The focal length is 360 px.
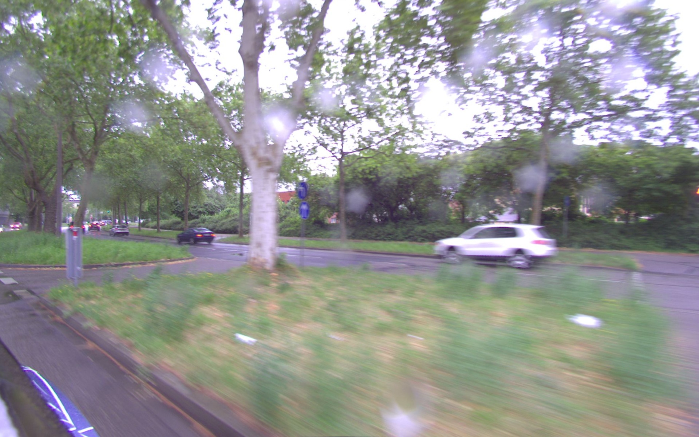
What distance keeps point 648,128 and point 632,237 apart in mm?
5983

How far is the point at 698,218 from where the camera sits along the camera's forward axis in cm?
1750

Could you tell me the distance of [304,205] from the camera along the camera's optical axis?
12.1 metres

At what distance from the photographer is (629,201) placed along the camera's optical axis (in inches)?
846

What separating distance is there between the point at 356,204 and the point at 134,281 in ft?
72.5

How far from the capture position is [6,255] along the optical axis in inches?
516

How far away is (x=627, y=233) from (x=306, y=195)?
19268 mm

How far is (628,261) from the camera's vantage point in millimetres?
13535

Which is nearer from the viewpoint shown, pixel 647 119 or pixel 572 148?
pixel 647 119

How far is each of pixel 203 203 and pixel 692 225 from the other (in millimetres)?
50478

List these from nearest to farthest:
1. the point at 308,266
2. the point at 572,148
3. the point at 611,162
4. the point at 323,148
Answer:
the point at 308,266, the point at 611,162, the point at 572,148, the point at 323,148

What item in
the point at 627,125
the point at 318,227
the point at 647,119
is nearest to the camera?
the point at 647,119

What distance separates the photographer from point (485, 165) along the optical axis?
21.0 meters

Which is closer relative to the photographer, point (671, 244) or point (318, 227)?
point (671, 244)

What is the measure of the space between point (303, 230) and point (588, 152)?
1793cm

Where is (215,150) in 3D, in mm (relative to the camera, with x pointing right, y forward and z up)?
(-10638, 30121, 5335)

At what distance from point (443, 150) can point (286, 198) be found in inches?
1651

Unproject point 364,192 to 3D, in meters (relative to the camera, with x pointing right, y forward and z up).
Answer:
(1.78, 32.10, 2.15)

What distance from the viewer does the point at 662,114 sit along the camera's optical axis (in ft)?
49.0

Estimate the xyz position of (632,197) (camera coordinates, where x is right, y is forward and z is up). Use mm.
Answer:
(17090, 21512, 1162)

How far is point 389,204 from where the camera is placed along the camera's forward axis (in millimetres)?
33365

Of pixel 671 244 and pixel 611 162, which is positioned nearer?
pixel 671 244

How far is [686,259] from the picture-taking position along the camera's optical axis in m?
14.5
